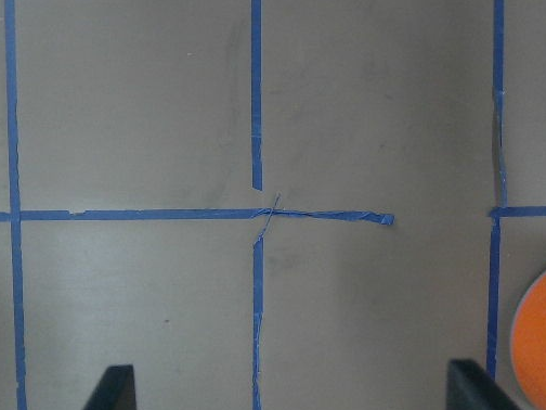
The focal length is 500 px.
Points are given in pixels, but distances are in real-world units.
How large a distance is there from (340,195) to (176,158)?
0.553 ft

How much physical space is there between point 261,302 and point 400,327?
0.143m

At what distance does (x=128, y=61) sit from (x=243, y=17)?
12.1 centimetres

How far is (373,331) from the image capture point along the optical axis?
20.51 inches

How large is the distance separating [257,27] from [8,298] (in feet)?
1.220

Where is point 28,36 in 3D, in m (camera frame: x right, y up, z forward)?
(-0.241, 0.166, 0.481)

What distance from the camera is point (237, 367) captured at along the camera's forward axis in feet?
1.704

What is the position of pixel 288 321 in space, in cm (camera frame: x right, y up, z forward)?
(1.6, -11.9, 51.7)

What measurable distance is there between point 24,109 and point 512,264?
1.686 feet

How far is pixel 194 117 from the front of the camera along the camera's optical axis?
0.494 m

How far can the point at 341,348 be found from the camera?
20.53 inches

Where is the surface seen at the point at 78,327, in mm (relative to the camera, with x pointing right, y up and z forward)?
(-199, -125, 510)

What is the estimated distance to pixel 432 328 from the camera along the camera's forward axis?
0.523 metres

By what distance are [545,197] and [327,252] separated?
224 mm

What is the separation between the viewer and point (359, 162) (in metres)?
0.504

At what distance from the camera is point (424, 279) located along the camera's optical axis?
0.518 m

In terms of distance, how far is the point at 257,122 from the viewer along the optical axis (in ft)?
1.630

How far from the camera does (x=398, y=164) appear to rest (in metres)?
0.506
